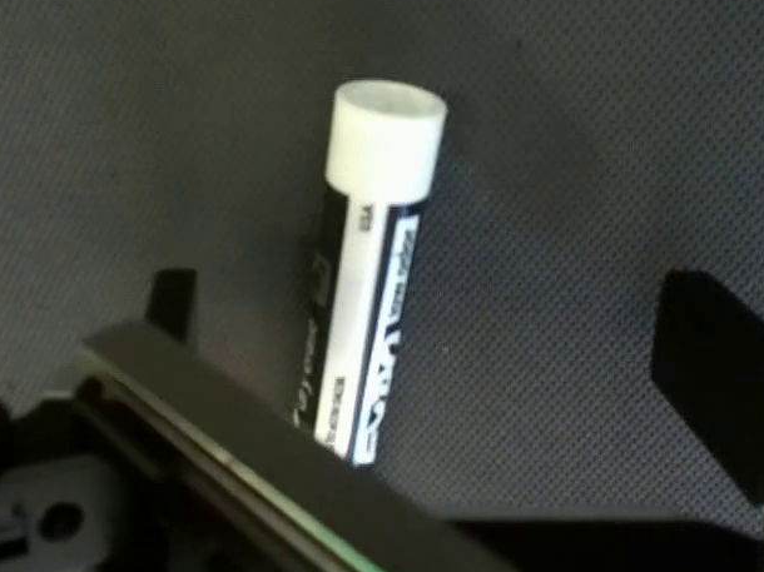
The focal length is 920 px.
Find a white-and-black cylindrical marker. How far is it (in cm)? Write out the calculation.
Pixel: (390, 113)
Endpoints: (313, 260), (408, 280)
Span in the image = sqrt((408 - 313)**2 + (280 - 260)**2) = 97 px
Actual span ~ 1.8 cm
Depth = focal length * actual span / span in the image = 920 * 1.8 / 97 = 17.1 cm
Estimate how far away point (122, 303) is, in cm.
19.7
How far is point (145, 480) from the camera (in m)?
0.104
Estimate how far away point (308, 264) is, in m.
0.186
